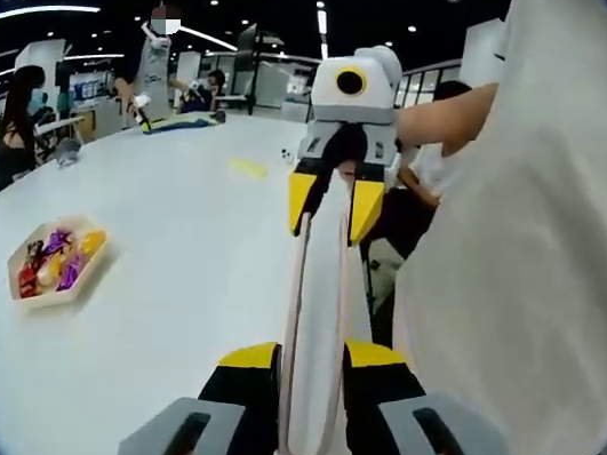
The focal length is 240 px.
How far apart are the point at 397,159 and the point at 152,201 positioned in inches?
17.80

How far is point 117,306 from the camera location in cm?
21.4

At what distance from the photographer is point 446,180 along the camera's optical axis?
0.888 meters

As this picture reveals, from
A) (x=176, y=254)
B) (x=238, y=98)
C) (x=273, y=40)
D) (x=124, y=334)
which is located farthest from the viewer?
(x=273, y=40)

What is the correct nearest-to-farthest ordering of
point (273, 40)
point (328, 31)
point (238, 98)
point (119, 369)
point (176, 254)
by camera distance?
1. point (119, 369)
2. point (176, 254)
3. point (238, 98)
4. point (328, 31)
5. point (273, 40)

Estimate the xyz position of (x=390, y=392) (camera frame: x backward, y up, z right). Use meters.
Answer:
(-0.061, -0.053, 0.028)

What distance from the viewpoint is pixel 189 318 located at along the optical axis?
0.235 metres

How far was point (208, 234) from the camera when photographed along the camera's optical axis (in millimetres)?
370

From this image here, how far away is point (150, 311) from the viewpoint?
0.226 metres

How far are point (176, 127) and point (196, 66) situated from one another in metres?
5.148

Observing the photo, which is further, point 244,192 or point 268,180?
point 268,180

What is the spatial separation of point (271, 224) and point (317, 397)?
30.3cm

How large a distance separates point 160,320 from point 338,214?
39.8 centimetres

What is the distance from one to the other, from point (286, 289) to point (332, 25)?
546.9 cm

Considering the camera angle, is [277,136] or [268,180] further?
[277,136]

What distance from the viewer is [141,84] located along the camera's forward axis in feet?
3.392

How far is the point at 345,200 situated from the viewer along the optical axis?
58.2cm

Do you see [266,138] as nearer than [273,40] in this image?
Yes

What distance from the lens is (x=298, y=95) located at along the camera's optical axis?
518.5 centimetres

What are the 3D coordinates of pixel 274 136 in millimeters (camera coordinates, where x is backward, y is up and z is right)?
(-1108, 438, -138)

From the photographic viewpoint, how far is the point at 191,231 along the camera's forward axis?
370 millimetres

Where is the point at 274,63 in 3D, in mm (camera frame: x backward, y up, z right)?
(-4913, 4003, -703)

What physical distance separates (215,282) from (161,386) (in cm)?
15.3
